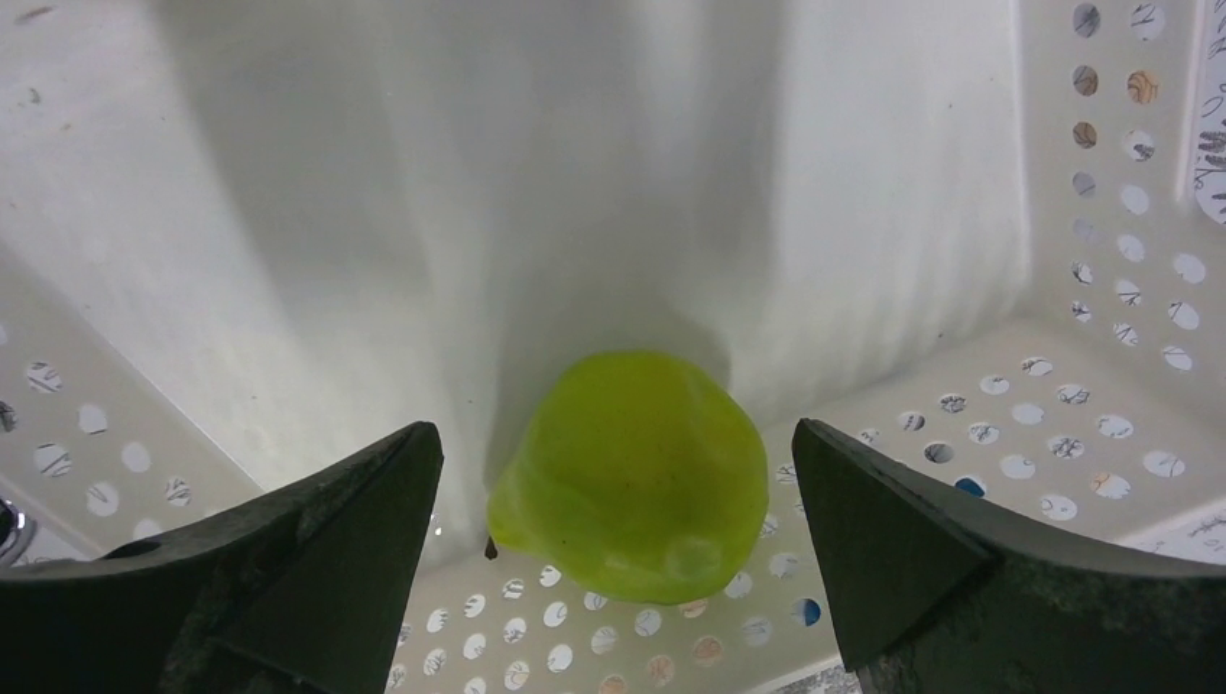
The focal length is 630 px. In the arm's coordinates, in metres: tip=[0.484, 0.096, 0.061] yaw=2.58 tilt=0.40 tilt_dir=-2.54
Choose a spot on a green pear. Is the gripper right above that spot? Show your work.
Green pear: at (628, 499)
Spot straight below the gripper: (600, 375)
Error right in the picture ≈ 0.003 m
Error up in the picture ≈ -0.021 m
Picture right, in the arm's axes = (cos(yaw), sin(yaw)) = (cos(2.58), sin(2.58)) = (-0.846, 0.533)
Picture up, in the arm's axes = (-sin(yaw), cos(yaw)) = (-0.533, -0.846)
Move = error right · picture right + error up · picture up = 0.003 · (-0.846, 0.533) + (-0.021) · (-0.533, -0.846) = (0.009, 0.019) m
Target = tip + move = (0.484, 0.096) + (0.009, 0.019) = (0.493, 0.115) m
Distance to move = √(0.009² + 0.019²) = 0.021 m
Lined up (within 0.02 m)? 0.021 ≥ 0.02, so no
